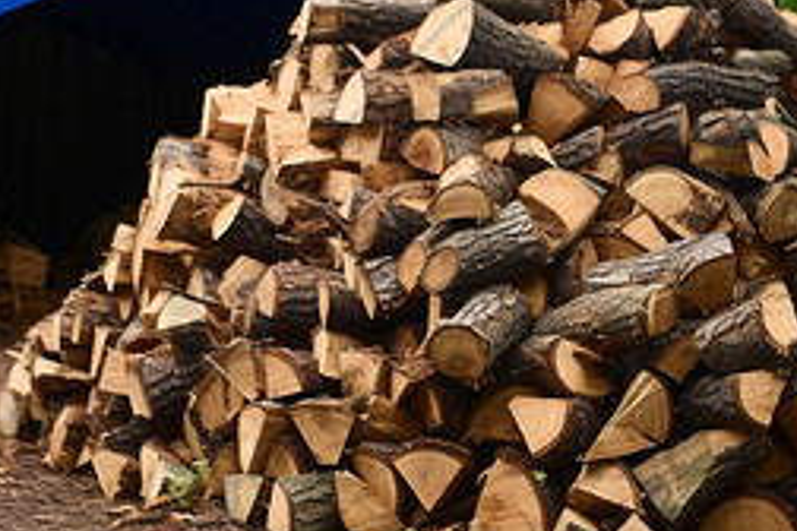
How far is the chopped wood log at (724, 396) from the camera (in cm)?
454.7
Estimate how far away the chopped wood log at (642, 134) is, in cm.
552.7
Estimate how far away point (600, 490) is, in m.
4.594
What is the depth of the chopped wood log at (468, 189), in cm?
505.3
